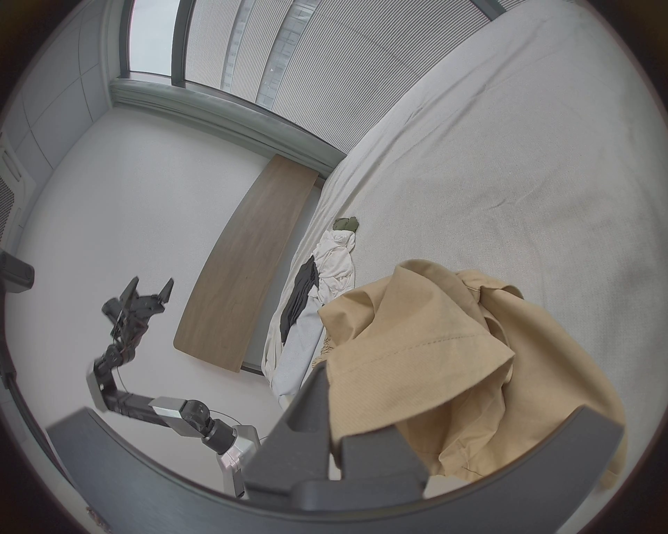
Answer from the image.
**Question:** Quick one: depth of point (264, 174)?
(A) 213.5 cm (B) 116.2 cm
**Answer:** (B)

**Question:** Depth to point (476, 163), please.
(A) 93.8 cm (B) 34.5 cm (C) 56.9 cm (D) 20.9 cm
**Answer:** (D)

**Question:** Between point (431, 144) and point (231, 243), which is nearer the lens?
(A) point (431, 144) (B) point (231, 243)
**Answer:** (A)

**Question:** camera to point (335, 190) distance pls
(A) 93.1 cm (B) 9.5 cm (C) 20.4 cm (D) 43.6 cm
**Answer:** (A)

